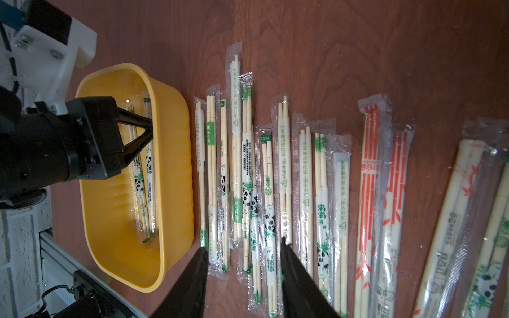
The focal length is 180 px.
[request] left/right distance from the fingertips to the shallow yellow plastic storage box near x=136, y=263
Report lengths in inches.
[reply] left: 6.1 inches
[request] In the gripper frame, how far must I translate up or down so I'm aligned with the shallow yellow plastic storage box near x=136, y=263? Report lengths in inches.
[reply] down: 5.8 inches
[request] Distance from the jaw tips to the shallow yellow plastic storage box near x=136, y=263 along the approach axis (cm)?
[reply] about 9.7 centimetres
